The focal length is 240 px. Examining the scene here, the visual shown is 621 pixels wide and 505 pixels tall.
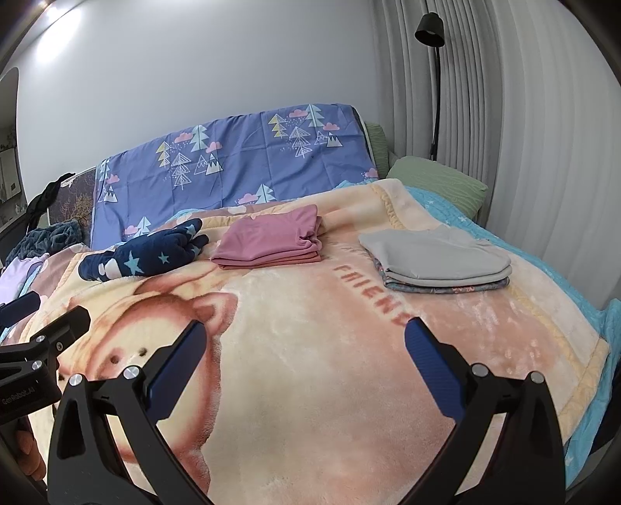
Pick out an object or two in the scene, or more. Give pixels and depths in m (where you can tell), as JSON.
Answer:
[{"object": "black floor lamp", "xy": [431, 35]}, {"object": "bear blanket", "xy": [330, 349], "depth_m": 0.258}, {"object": "green pillow", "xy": [438, 182], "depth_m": 0.827}, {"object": "folded grey garment", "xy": [434, 258], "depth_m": 0.323}, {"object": "folded pink garment", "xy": [269, 241], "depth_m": 0.493}]

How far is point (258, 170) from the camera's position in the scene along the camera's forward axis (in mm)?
1057

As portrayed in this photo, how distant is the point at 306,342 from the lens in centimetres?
27.2

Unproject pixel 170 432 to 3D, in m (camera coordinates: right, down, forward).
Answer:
(-0.154, 0.202, 0.177)

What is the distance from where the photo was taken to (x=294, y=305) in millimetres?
334

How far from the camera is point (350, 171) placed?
1092mm

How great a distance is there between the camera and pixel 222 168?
1.021 metres

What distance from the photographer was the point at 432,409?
0.567ft

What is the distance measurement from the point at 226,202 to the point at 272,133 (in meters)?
0.414

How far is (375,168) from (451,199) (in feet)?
1.505

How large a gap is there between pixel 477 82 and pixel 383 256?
90.5 centimetres

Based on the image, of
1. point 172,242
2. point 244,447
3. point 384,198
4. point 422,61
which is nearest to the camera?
point 244,447

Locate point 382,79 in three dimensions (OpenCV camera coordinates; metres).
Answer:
(0.480, -1.116, 1.184)

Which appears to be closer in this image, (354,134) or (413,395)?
(413,395)

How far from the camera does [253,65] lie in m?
1.007

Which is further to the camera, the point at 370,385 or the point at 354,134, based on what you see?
the point at 354,134

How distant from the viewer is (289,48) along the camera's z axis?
3.301ft

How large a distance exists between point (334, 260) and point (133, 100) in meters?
1.418
